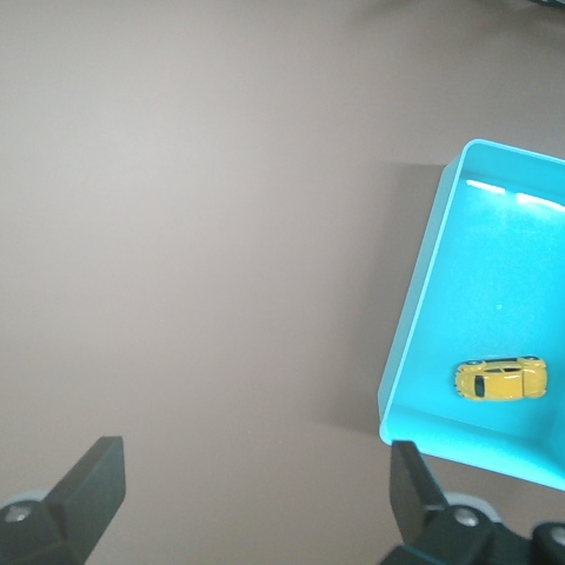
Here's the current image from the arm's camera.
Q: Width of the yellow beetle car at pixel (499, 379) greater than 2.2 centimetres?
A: yes
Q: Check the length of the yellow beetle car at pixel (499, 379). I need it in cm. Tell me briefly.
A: close to 10 centimetres
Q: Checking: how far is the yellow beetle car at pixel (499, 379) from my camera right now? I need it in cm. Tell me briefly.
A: Roughly 53 centimetres from the viewpoint.
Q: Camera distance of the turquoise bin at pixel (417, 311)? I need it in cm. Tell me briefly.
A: 46 centimetres.
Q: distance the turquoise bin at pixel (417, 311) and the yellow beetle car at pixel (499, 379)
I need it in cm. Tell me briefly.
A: roughly 16 centimetres
